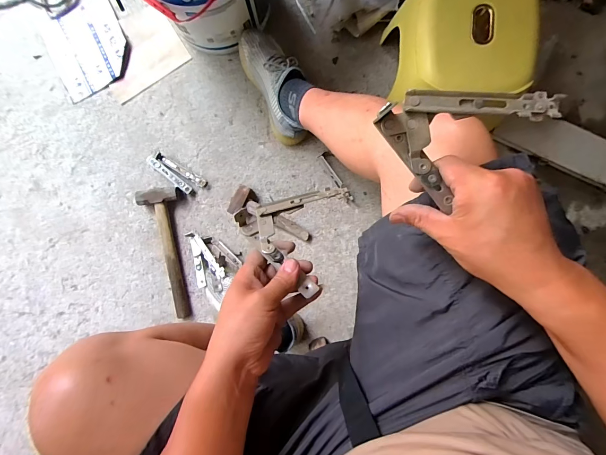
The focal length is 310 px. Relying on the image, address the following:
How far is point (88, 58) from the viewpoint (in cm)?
85.1

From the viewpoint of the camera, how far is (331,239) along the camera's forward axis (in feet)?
2.657

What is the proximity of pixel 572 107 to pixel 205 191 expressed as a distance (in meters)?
0.965

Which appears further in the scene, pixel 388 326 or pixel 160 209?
pixel 160 209

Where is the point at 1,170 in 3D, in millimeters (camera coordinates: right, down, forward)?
(-843, -160, 858)

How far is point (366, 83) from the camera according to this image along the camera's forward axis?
81.2 cm

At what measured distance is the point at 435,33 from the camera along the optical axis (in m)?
0.587

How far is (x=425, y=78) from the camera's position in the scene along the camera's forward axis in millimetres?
590

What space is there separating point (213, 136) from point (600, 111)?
3.206 feet

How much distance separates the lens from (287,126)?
0.741m

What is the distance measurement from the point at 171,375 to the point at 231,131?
622 millimetres

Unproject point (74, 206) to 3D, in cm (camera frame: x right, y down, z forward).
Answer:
(-62.7, -5.8, 84.5)

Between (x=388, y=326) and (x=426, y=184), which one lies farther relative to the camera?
(x=388, y=326)

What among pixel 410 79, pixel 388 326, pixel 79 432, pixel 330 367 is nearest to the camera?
pixel 79 432

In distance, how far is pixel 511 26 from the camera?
572 millimetres

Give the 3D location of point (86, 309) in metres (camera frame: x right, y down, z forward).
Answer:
(-0.577, 0.217, 0.824)

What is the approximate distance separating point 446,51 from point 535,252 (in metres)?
0.485

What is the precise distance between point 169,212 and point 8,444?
0.755m

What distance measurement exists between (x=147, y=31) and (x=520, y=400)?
3.624 feet

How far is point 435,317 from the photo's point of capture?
14.73 inches

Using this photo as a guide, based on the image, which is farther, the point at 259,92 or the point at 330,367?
the point at 259,92

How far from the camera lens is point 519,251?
259 millimetres

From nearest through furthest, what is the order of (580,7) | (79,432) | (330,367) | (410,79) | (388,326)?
(79,432)
(388,326)
(330,367)
(410,79)
(580,7)
